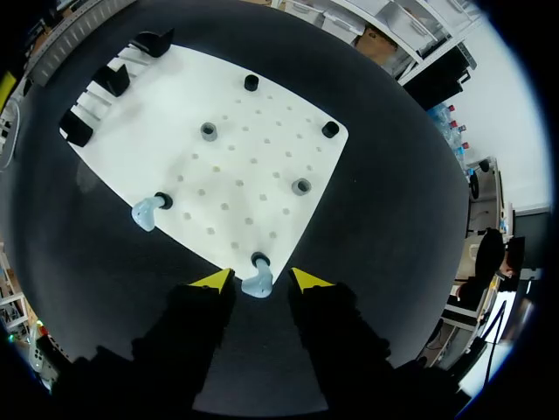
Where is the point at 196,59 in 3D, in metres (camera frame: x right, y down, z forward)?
(-0.072, -0.146, 0.134)

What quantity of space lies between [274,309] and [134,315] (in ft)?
0.419

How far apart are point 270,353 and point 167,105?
0.240 metres

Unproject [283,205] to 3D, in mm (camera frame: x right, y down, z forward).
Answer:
(11, 1, 138)

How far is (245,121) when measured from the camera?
0.138m

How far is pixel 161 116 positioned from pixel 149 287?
14.2 cm

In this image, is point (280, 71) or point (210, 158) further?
point (280, 71)

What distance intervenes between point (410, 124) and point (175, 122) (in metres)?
0.288

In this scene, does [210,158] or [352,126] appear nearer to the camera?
[210,158]

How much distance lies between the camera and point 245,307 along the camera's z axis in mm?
130

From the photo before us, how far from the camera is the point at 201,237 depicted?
12.5 centimetres

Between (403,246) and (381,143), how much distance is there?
11.9cm

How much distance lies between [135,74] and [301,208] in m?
0.218

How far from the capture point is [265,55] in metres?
0.153

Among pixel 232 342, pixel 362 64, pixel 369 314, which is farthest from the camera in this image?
pixel 362 64

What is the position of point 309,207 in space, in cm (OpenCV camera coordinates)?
(3.2, 0.3, 14.2)

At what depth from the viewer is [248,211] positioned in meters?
0.133

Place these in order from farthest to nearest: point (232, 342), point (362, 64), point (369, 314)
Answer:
point (362, 64), point (369, 314), point (232, 342)

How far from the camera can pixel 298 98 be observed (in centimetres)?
14.9

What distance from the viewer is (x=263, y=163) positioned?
0.138m

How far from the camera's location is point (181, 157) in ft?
0.413

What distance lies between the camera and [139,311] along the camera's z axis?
0.112 m
